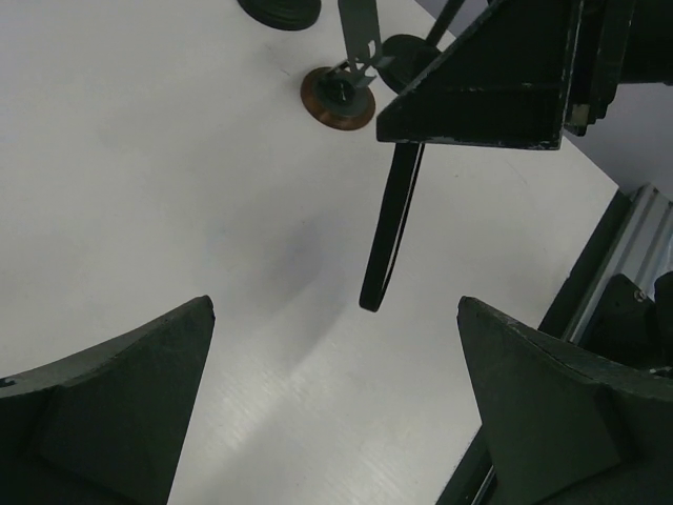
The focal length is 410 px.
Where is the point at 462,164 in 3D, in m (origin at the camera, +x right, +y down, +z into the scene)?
(0.154, -0.118, 0.515)

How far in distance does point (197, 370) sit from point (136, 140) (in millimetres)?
331

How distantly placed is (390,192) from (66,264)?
0.895 feet

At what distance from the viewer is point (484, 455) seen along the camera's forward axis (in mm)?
375

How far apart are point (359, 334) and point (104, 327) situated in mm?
212

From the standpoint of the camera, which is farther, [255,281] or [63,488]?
[255,281]

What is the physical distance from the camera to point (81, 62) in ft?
1.331

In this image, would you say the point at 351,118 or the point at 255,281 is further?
the point at 351,118

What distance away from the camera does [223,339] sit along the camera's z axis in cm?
34.3

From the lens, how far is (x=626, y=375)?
7.9cm

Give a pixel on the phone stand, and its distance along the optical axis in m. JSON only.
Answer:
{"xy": [340, 95], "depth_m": 0.476}

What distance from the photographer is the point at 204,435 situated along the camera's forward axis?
311 mm

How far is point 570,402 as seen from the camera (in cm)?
7.7

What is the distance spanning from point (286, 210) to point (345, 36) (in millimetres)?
174

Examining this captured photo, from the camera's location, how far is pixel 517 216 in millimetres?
510

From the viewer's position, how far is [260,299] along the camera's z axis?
367 mm

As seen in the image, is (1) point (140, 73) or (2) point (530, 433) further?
(1) point (140, 73)

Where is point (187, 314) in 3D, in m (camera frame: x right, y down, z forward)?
(-0.047, 0.017, 0.127)
